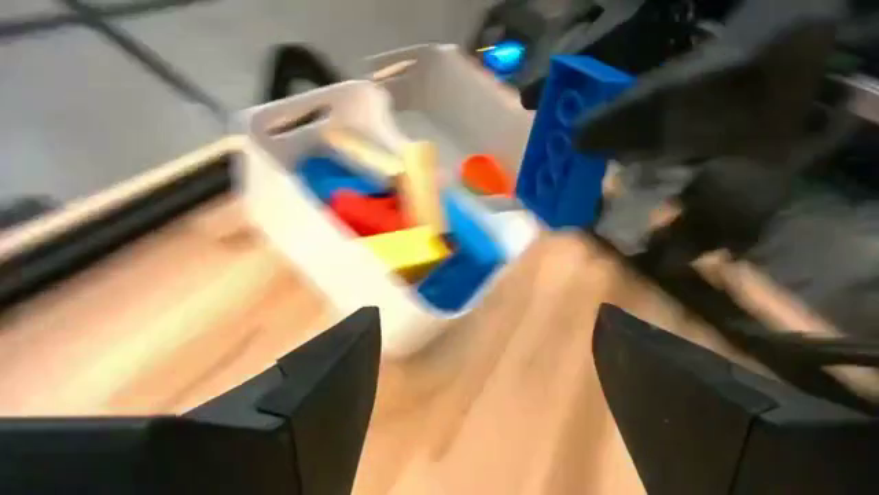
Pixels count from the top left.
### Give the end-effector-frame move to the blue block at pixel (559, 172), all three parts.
right by 1.4in, up by 1.0in, forward by 3.0in

